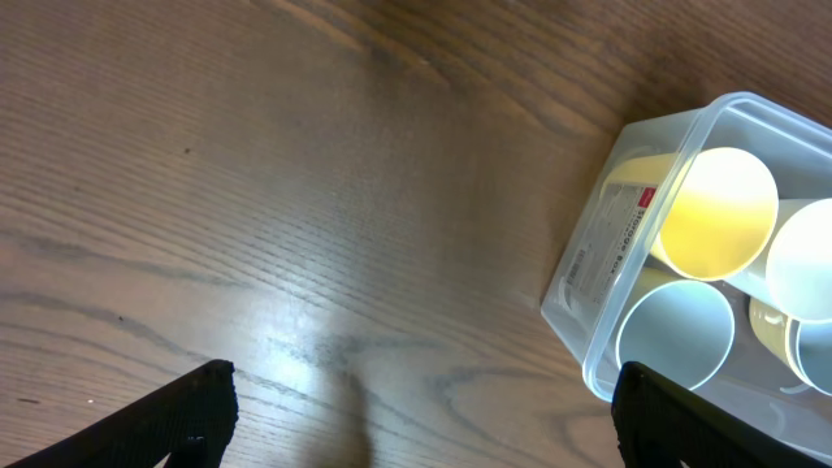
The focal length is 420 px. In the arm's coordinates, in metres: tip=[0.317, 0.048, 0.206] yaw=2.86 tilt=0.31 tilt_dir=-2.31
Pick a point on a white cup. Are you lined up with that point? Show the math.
White cup: at (787, 278)
Spot straight below the gripper: (375, 228)
Offset right in the picture ≈ 0.243 m
Offset up in the picture ≈ -0.018 m
Picture right, in the arm's axes = (cos(yaw), sin(yaw)) = (cos(2.86), sin(2.86)) = (-0.961, 0.278)
Picture up, in the arm's axes = (-sin(yaw), cos(yaw)) = (-0.278, -0.961)
Move = offset right * picture right + offset up * picture up = 0.243 * (-0.961, 0.278) + (-0.018) * (-0.278, -0.961) = (-0.229, 0.085) m
Goal = tip + move = (0.317, 0.048) + (-0.229, 0.085) = (0.088, 0.133) m
Length of the move = sqrt((-0.229)^2 + 0.085^2) = 0.244 m
Lined up (within 0.02 m)? 0.244 >= 0.02, so no
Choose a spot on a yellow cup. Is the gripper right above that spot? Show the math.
Yellow cup: at (718, 226)
Spot straight below the gripper: (375, 228)
Offset right in the picture ≈ 0.207 m
Offset up in the picture ≈ 0.012 m
Picture right, in the arm's axes = (cos(yaw), sin(yaw)) = (cos(2.86), sin(2.86)) = (-0.961, 0.278)
Picture up, in the arm's axes = (-sin(yaw), cos(yaw)) = (-0.278, -0.961)
Move = offset right * picture right + offset up * picture up = 0.207 * (-0.961, 0.278) + 0.012 * (-0.278, -0.961) = (-0.202, 0.046) m
Goal = tip + move = (0.317, 0.048) + (-0.202, 0.046) = (0.115, 0.094) m
Length of the move = sqrt((-0.202)^2 + 0.046^2) = 0.207 m
Lined up (within 0.02 m)? 0.207 >= 0.02, so no
